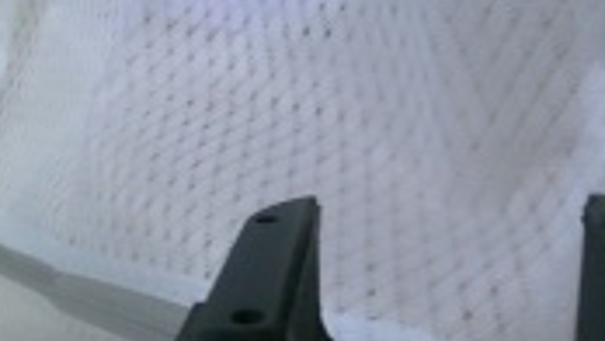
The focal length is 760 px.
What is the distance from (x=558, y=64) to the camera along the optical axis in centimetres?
16.2

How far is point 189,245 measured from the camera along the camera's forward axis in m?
0.218

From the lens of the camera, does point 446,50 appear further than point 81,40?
No

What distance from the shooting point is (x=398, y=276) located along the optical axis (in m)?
0.171

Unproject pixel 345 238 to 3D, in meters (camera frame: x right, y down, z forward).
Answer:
(0.011, 0.017, 0.184)

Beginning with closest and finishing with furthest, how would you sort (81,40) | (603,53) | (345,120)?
1. (603,53)
2. (345,120)
3. (81,40)

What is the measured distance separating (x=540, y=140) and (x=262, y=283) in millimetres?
100

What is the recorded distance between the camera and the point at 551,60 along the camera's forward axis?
16.3 centimetres

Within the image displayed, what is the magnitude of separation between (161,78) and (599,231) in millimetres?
188

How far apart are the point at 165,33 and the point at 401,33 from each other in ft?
0.325

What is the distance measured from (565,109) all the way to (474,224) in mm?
32

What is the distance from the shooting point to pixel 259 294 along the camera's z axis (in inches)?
3.18

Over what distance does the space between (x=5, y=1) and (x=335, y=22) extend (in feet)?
0.611

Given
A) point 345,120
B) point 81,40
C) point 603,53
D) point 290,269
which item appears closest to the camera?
point 290,269

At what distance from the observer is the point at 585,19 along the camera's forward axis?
15.8cm

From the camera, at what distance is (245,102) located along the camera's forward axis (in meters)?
0.227

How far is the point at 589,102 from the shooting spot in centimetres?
15.8

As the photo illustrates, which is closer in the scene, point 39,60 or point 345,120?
point 345,120

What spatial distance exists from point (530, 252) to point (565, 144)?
25mm

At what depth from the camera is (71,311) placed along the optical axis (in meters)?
0.245

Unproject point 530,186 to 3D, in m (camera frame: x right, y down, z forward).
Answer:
(0.050, 0.003, 0.162)

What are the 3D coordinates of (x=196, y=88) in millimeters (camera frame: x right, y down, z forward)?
(-32, -25, 243)
